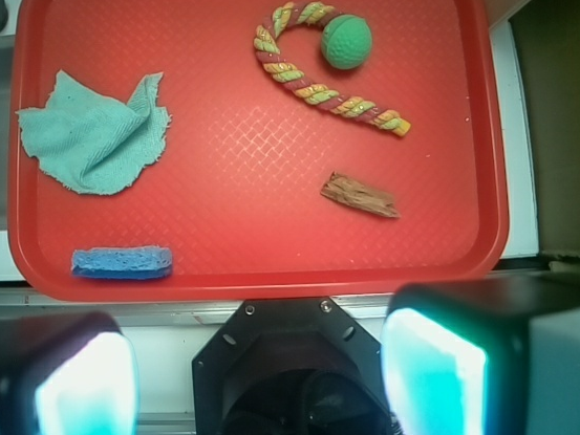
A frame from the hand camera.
point [79, 176] distance from viewpoint	26.0 centimetres
point [87, 166] distance from viewpoint	25.8 centimetres
point [223, 321] distance from viewpoint	27.5 centimetres
point [133, 257] distance from viewpoint	24.8 centimetres
point [347, 194] distance from viewpoint	27.3 centimetres
point [523, 48] distance from viewpoint	31.3 centimetres
range point [223, 321] to point [216, 190]	10.6 centimetres
depth at point [216, 190]	27.9 centimetres
